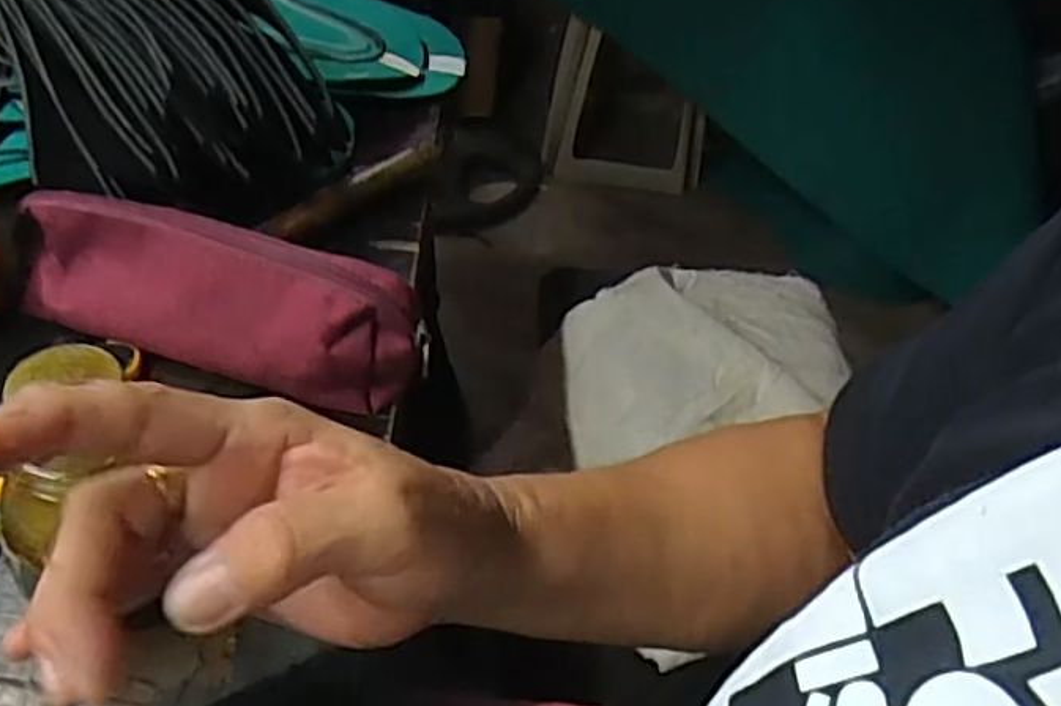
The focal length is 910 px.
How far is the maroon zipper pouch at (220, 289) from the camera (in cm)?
45.7
